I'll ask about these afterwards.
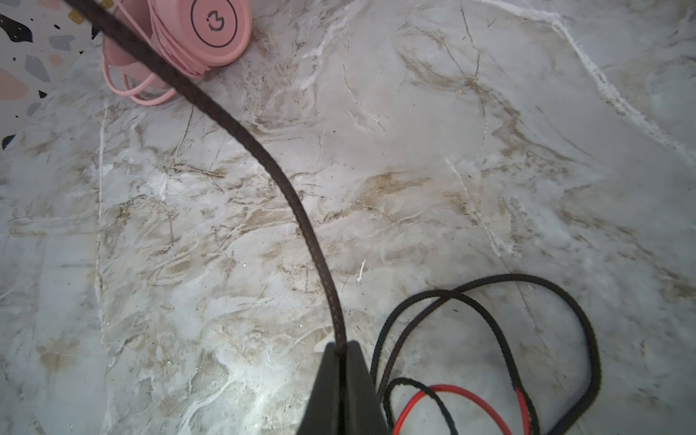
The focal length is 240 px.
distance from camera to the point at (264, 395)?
about 7.4 in

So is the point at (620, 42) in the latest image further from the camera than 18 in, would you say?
no

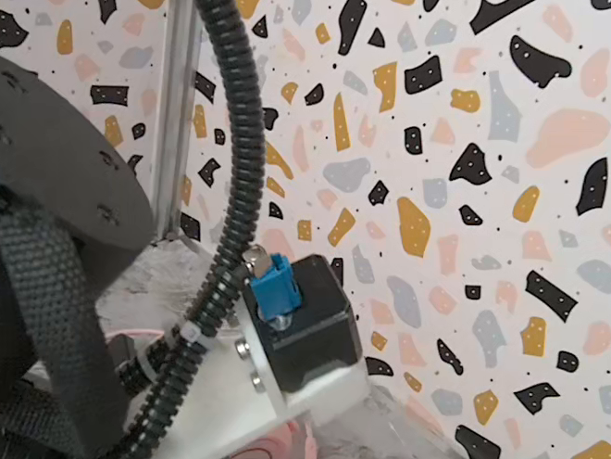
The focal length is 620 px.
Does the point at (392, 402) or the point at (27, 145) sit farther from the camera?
the point at (392, 402)

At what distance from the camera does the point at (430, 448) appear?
about 25.9 in

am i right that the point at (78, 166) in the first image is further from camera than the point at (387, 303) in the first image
yes

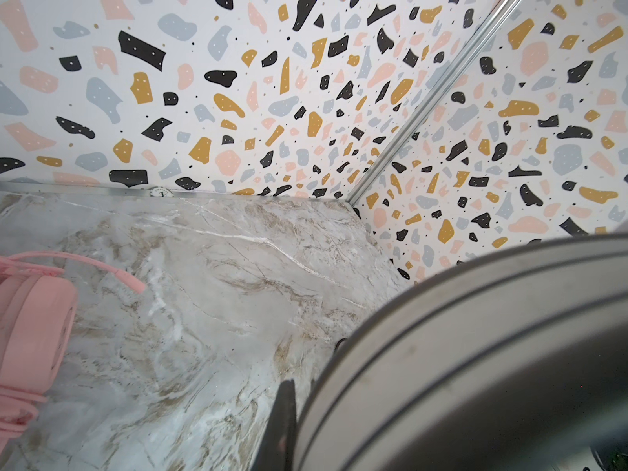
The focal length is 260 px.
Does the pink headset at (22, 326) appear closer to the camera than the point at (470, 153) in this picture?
yes

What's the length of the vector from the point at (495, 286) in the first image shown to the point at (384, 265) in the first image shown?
about 3.1 in

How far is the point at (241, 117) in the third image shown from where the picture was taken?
about 19.3 in

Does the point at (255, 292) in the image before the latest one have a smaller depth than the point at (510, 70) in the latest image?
yes

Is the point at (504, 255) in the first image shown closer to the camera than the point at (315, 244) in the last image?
yes

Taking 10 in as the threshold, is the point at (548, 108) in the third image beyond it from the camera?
yes

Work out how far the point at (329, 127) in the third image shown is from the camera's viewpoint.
about 25.2 in

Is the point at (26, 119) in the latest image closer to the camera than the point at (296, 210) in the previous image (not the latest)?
yes

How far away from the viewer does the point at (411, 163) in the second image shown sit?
about 26.2 in

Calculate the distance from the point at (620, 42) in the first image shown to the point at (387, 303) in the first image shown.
about 11.4 in

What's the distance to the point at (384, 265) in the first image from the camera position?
about 7.8 in

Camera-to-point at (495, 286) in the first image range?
about 6.9 in

